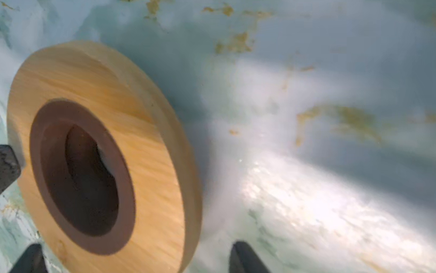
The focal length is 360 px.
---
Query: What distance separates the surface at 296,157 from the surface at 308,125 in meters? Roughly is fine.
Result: About 0.01 m.
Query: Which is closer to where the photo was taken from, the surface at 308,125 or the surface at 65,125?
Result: The surface at 308,125.
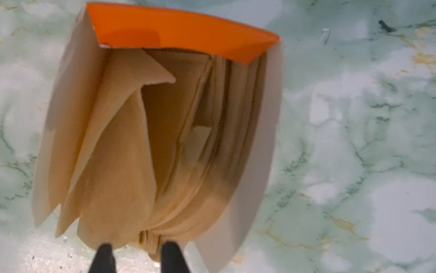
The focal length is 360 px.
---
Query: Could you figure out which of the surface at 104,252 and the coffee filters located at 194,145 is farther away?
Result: The coffee filters located at 194,145.
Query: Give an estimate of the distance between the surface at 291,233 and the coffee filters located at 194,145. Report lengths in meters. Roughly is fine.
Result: About 0.12 m.
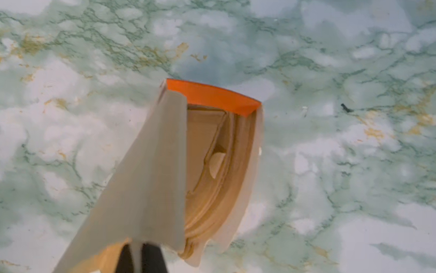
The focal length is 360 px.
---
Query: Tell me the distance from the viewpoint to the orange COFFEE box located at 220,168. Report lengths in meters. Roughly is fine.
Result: About 0.22 m.
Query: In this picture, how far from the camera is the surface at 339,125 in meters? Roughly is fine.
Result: About 0.32 m.
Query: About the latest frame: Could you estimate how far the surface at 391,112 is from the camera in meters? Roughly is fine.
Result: About 0.32 m.
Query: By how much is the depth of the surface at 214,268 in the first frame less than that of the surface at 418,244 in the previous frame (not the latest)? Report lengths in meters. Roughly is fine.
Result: 0.08 m.
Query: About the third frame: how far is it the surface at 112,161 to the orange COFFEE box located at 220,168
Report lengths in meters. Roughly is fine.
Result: About 0.12 m.
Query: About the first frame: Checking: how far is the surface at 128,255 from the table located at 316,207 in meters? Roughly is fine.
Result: About 0.07 m.
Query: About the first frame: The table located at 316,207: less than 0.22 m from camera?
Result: Yes.
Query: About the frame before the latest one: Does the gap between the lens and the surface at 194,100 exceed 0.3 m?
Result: No.
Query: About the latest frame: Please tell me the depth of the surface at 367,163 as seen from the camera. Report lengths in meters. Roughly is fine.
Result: About 0.32 m.
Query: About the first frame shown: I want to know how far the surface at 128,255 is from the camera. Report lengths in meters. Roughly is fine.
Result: About 0.14 m.
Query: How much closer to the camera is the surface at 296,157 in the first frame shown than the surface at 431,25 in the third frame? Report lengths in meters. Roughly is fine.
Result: 0.20 m.
